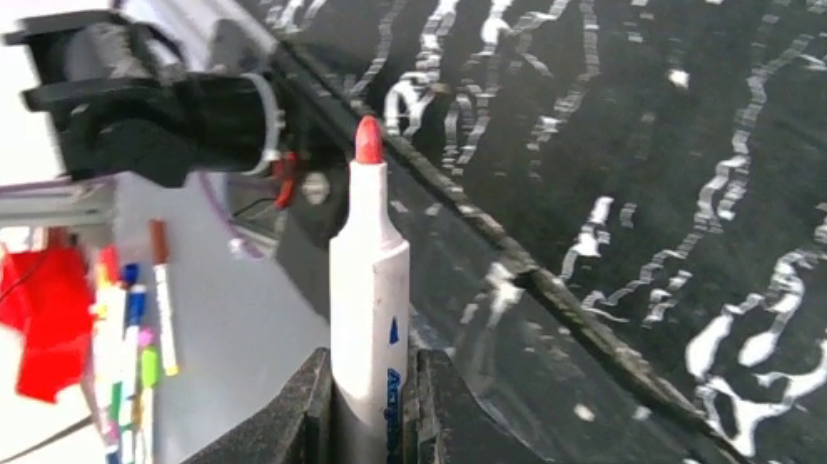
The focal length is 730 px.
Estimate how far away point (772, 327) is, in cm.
24.3
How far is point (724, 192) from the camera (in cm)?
25.1
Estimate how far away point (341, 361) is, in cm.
12.7
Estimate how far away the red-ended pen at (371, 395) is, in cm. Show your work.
True span ≈ 1.1 cm
Endpoints: (338, 395), (400, 395)
Span in the image = 400 − 338 = 62 px
Distance from the camera = focal length × true span / span in the image = 730 × 1.1 / 62 = 13.0 cm
